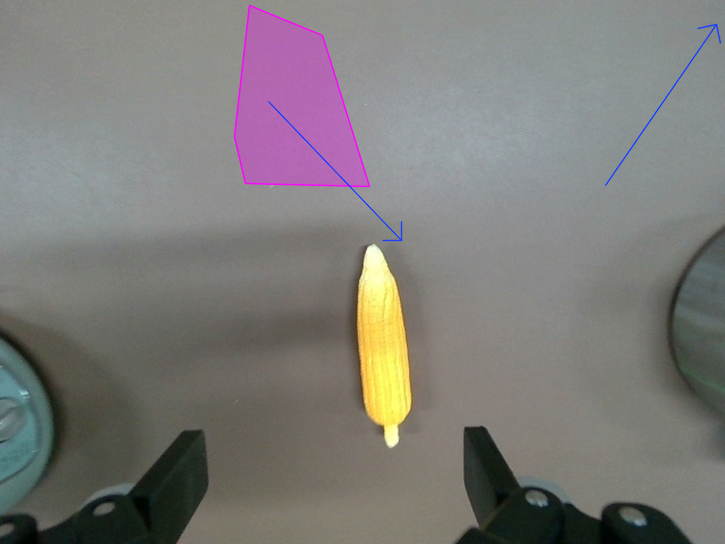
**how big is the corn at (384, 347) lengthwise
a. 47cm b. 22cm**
b.

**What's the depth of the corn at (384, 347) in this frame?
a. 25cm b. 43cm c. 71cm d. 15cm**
b.

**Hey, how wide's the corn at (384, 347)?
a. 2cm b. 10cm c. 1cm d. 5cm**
d.

